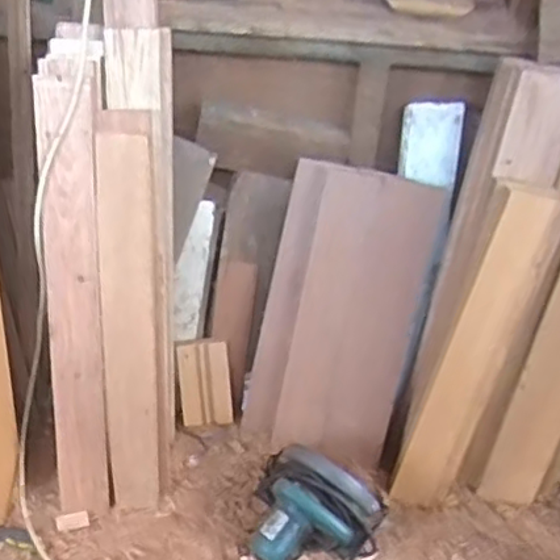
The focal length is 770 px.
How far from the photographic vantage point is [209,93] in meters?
1.527

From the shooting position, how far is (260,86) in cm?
151.8

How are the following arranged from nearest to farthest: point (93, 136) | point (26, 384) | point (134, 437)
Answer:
point (93, 136) → point (134, 437) → point (26, 384)

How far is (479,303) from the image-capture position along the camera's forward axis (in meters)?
1.351

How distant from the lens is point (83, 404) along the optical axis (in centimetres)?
135.8

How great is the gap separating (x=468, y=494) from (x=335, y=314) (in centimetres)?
45.2

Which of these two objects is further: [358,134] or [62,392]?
[358,134]

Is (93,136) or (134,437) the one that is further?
(134,437)

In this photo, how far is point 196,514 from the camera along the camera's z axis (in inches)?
56.46

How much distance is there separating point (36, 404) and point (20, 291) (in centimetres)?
23.2

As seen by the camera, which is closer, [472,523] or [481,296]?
[481,296]

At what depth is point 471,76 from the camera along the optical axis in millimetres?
1458

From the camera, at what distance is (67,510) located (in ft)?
4.589

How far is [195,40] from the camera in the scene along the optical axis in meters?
1.419

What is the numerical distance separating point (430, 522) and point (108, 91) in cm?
96.8

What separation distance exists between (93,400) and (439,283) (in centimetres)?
66.5

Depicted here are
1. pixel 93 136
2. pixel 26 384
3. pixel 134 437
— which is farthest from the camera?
pixel 26 384

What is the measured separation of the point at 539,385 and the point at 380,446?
316 millimetres

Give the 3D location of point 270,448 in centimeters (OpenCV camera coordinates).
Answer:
(-2.0, 34.6, 155.6)

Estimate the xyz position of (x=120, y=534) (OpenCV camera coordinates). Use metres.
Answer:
(-0.300, 0.478, 1.397)

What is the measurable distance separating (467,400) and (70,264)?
2.480 feet

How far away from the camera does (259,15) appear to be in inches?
54.69

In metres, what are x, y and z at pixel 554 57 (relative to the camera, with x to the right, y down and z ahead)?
(0.420, -0.339, 1.276)
